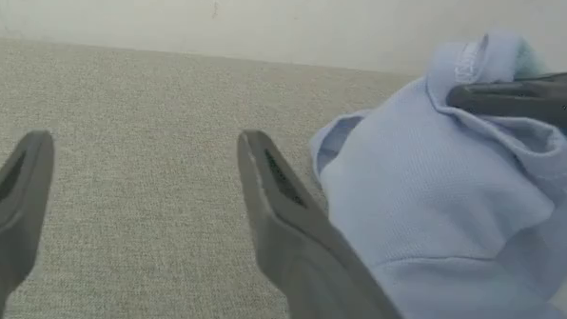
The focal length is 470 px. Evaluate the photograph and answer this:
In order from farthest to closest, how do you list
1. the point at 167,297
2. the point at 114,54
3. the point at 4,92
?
the point at 114,54 > the point at 4,92 > the point at 167,297

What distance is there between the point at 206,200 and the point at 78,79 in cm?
15.3

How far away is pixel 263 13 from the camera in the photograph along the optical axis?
59.1 cm

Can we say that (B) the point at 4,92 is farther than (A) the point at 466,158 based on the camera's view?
Yes

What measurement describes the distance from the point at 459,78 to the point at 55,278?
0.601 feet

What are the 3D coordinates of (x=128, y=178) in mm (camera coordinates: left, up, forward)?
(84, -12, 255)

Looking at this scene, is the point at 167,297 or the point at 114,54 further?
the point at 114,54

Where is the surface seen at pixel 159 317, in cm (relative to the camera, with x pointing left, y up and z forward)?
(5.2, -6.6, 20.2)

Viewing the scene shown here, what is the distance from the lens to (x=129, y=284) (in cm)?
20.7

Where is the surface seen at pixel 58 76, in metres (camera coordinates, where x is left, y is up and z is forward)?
(0.167, 0.059, 0.324)

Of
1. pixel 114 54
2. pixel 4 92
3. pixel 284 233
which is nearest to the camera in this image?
pixel 284 233

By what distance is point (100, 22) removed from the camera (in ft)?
1.739

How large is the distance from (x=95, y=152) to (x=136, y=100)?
2.76 inches

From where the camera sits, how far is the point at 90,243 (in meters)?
0.216

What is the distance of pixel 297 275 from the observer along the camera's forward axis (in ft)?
0.268

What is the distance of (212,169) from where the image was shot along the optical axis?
0.927 feet

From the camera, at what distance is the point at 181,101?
0.338 metres

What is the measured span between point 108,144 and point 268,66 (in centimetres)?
20.4

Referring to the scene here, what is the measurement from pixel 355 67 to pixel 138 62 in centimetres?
38.1

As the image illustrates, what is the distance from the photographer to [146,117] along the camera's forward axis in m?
0.308

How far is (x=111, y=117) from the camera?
29.7 centimetres

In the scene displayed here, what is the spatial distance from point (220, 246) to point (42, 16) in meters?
0.420

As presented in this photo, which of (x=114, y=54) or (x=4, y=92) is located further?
(x=114, y=54)
